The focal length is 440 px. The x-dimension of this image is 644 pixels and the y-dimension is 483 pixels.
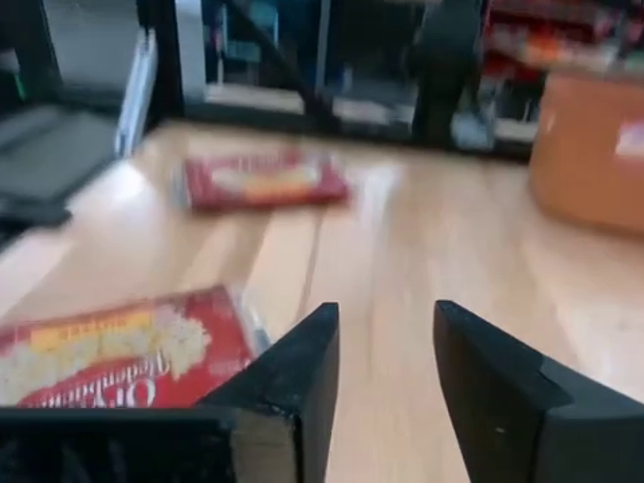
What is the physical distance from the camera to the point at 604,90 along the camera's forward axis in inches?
19.09

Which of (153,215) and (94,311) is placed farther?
(153,215)

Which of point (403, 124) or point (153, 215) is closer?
point (153, 215)

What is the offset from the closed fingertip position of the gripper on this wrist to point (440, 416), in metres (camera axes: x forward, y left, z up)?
(0.126, -0.050, -0.077)

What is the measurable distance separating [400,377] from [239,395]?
0.211 m

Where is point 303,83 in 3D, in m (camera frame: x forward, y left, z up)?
(0.540, 0.022, 0.195)

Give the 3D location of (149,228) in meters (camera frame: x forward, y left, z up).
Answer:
(0.368, 0.143, 0.011)

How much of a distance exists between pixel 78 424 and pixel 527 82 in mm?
3238

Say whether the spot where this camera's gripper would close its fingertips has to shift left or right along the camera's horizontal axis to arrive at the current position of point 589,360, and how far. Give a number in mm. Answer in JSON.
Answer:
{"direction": "right", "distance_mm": 162}

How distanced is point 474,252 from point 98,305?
0.966 ft

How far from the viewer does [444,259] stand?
36.2 cm

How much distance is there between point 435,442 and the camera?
0.727ft

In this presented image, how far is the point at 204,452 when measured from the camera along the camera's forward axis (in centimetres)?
3.6

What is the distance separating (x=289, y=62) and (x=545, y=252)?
0.364 metres

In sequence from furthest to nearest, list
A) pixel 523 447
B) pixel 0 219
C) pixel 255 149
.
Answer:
1. pixel 255 149
2. pixel 0 219
3. pixel 523 447

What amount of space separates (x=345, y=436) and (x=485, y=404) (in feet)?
0.539

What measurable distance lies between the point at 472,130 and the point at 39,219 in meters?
0.499

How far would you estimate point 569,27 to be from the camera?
3065 millimetres

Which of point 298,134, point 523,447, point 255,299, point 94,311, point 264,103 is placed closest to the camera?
point 523,447

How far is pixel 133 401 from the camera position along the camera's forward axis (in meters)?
0.216

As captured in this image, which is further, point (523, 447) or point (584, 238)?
point (584, 238)

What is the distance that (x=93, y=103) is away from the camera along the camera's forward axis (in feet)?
1.922

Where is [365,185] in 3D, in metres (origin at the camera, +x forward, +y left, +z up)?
(0.470, -0.048, 0.060)

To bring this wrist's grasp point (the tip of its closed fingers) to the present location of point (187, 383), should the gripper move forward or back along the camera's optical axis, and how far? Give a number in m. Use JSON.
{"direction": "forward", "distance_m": 0.120}

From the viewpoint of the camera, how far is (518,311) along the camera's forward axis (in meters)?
0.312

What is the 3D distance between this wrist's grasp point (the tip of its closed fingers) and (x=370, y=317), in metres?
0.193

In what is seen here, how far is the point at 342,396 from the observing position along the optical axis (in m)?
0.242
